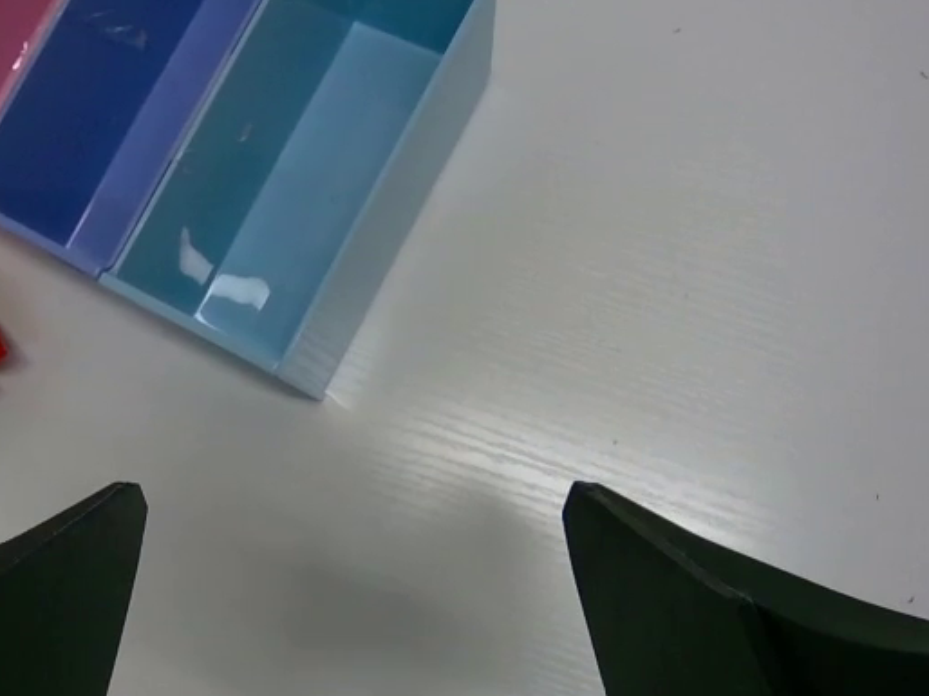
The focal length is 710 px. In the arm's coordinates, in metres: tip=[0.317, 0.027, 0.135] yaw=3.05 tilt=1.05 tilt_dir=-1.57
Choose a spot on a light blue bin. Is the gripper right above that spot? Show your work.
Light blue bin: at (270, 235)
Going straight down, the gripper lands at: (411, 518)
Gap right in the image ~ -0.061 m
Gap up in the image ~ 0.124 m
Image right, in the arm's axes = (cos(yaw), sin(yaw)) = (cos(3.05), sin(3.05)) = (-0.996, 0.091)
Image up, in the arm's axes = (-sin(yaw), cos(yaw)) = (-0.091, -0.996)
Move = gap right * image right + gap up * image up = -0.061 * (-0.996, 0.091) + 0.124 * (-0.091, -0.996) = (0.049, -0.129) m
Goal = tip + move = (0.317, 0.027) + (0.049, -0.129) = (0.366, -0.102) m
Length of the move = sqrt(0.049**2 + (-0.129)**2) = 0.138 m
Lined up (within 0.02 m)? 0.138 >= 0.02, so no
